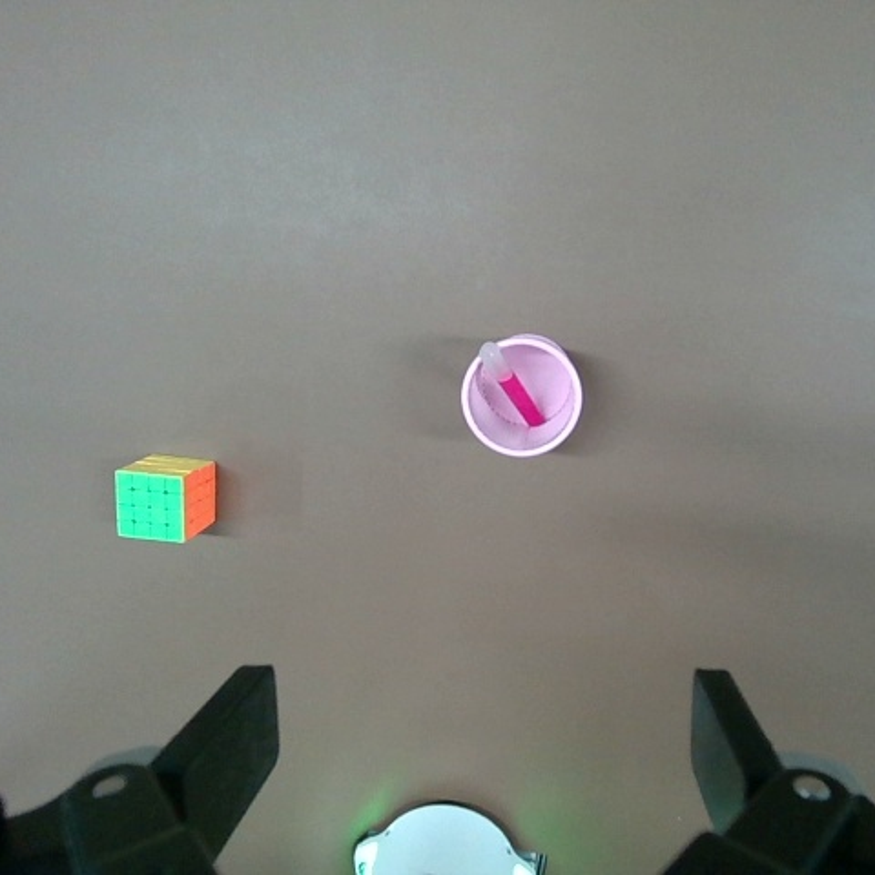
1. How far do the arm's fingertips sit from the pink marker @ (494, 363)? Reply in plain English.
The straight-line distance between the gripper tips and the pink marker @ (494, 363) is 0.385 m.
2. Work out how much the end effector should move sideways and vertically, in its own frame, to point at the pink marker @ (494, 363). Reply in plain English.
To line the gripper up with the pink marker @ (494, 363) in its own frame, it should move 0.017 m to the left and 0.091 m up.
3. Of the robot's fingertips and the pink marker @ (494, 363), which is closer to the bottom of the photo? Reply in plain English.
The robot's fingertips are nearer the bottom of the photo than the pink marker @ (494, 363).
